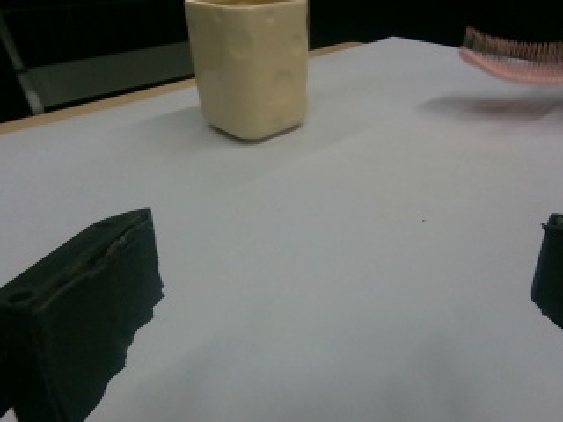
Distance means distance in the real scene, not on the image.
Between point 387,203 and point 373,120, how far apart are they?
15.3 cm

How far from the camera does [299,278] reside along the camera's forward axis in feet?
0.688

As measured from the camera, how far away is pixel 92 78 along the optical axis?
67.86 inches

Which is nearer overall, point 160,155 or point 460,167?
point 460,167

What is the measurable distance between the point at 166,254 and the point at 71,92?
175.0 centimetres

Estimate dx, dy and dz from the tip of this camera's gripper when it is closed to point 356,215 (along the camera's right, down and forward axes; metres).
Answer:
(0.033, -0.005, 0.143)

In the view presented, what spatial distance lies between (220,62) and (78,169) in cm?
14.7

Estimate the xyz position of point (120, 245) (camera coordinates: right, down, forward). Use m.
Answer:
(-0.031, 0.007, 0.077)

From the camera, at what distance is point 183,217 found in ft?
0.863

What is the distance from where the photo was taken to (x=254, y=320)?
0.189 m

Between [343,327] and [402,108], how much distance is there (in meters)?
0.305

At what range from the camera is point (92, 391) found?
0.069 meters

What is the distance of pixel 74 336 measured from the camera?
6.4cm

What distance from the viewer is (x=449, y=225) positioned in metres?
0.241

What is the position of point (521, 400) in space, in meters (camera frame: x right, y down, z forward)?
(0.098, 0.077, 0.147)

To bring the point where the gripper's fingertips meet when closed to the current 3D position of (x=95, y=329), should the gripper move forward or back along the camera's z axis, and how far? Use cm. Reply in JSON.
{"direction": "back", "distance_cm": 4.3}

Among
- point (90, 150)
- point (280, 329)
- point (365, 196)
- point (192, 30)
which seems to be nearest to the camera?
point (280, 329)

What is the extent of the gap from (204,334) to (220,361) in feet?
0.057

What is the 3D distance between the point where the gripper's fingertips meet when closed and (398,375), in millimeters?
85

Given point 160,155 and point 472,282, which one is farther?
point 160,155

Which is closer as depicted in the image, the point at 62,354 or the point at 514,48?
the point at 62,354

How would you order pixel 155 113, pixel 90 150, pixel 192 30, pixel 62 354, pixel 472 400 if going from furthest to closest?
pixel 155 113, pixel 90 150, pixel 192 30, pixel 472 400, pixel 62 354

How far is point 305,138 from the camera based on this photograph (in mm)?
358

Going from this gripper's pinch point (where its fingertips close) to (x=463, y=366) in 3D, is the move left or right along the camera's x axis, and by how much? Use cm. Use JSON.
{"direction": "right", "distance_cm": 6.2}

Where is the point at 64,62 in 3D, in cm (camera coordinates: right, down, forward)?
(-88.4, -60.9, 162.2)

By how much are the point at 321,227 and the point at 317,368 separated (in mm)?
100

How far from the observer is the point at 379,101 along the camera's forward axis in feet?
1.419
